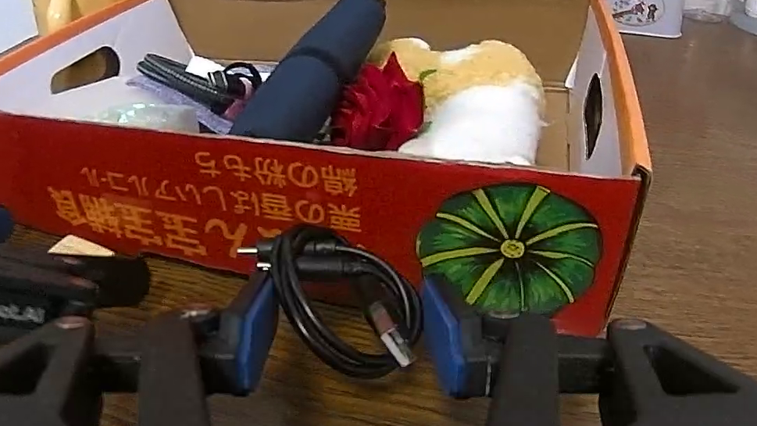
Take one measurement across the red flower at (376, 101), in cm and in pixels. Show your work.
True size ≈ 3.6 cm
Edges: (341, 96), (424, 109)
Apparent size = √((424 − 341)² + (109 − 96)²) = 84 px
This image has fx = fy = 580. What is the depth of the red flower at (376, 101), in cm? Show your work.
Distance = focal length × true size / apparent size = 580 × 3.6 / 84 = 24.9 cm
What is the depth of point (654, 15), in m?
0.477
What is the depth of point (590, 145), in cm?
24.9
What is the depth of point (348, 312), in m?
0.213
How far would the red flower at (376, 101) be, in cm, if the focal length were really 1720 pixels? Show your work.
Distance = focal length × true size / apparent size = 1720 × 3.6 / 84 = 73.7 cm
